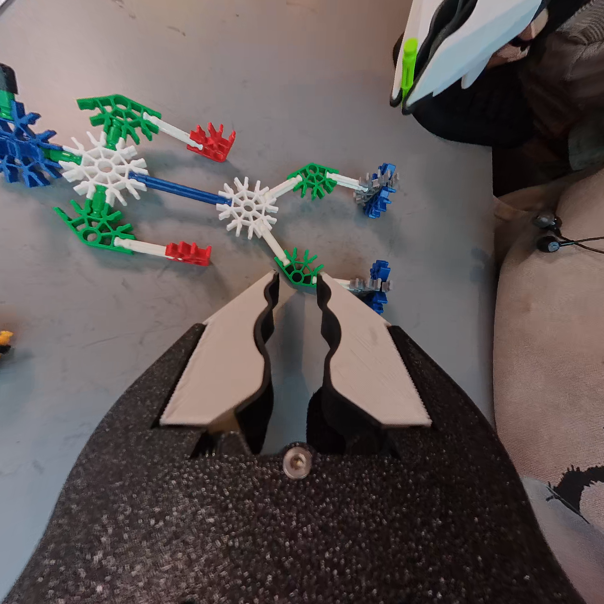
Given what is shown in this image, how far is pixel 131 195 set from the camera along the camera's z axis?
0.15m

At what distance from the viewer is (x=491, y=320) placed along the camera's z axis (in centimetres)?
22.5

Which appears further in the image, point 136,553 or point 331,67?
point 331,67

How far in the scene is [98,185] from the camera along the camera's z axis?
132 mm

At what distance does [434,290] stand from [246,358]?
0.607ft

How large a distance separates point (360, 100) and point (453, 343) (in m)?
0.23

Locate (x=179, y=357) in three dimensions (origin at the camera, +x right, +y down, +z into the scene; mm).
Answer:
(-39, 18, 81)

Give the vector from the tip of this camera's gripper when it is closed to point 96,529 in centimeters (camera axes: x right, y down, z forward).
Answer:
(-3.6, 5.4, -10.8)

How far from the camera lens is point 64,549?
0.04 meters

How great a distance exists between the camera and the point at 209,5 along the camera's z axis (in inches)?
7.89

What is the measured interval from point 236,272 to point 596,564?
11.27 inches

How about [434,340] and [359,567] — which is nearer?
[359,567]

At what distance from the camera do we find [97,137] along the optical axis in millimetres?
152

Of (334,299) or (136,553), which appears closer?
(136,553)

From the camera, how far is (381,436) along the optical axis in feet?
0.21

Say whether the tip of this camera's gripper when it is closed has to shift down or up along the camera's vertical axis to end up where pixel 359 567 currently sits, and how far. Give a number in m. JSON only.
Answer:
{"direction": "down", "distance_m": 0.056}

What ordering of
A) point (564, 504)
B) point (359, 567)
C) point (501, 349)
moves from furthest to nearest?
point (501, 349) > point (564, 504) > point (359, 567)

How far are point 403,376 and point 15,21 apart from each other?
286 millimetres

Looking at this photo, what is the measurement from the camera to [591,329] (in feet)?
0.54

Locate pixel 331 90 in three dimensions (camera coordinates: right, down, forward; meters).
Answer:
(0.026, -0.187, 0.223)

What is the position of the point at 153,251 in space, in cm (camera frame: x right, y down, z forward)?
(-8.2, -2.8, 13.9)

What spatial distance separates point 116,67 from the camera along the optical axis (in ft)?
0.54

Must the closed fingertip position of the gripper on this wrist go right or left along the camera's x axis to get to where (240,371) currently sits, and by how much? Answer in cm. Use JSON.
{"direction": "left", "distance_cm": 1.9}

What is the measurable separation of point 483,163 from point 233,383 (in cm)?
34.1

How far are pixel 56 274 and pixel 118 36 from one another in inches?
6.65

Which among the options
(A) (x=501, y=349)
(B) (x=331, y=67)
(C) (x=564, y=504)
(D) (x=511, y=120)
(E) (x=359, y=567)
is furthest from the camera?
(D) (x=511, y=120)

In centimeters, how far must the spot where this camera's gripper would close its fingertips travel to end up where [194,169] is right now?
10.4
